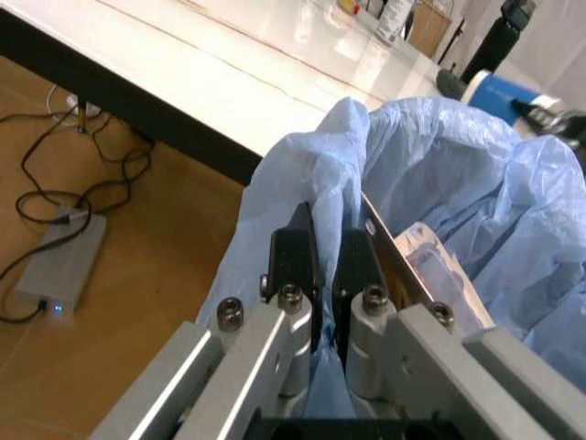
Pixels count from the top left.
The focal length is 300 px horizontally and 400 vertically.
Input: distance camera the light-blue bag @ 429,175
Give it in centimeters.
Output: Roughly 19.3 cm
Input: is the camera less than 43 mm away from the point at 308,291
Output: No
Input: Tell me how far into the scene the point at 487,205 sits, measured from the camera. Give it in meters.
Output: Roughly 0.196 m
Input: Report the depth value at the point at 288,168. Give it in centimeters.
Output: Roughly 13.2 cm
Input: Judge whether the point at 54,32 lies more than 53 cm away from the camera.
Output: No
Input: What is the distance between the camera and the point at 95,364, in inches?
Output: Roughly 31.7 in
